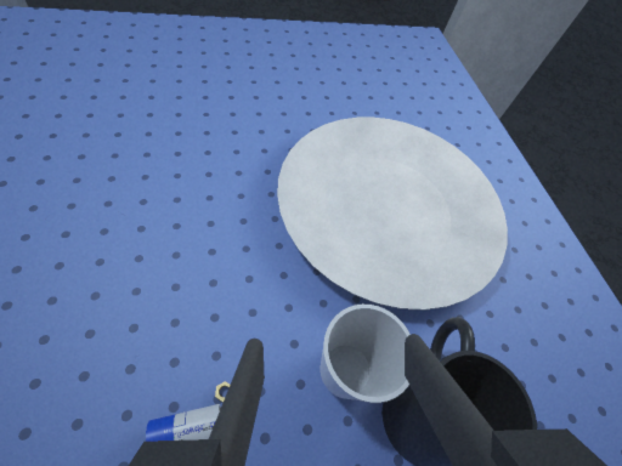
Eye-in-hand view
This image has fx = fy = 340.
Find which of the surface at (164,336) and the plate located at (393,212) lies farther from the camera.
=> The plate located at (393,212)
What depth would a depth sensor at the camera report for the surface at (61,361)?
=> Roughly 27.5 cm
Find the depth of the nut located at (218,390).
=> Roughly 27.4 cm
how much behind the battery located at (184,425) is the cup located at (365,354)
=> Roughly 6.3 cm
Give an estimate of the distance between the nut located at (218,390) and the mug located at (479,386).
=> Roughly 20.2 cm
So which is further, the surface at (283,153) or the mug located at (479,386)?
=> The surface at (283,153)
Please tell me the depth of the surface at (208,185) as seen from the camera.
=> Roughly 38.6 cm
